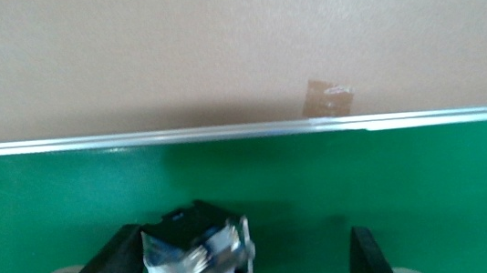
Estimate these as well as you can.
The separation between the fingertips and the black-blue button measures 4 centimeters.
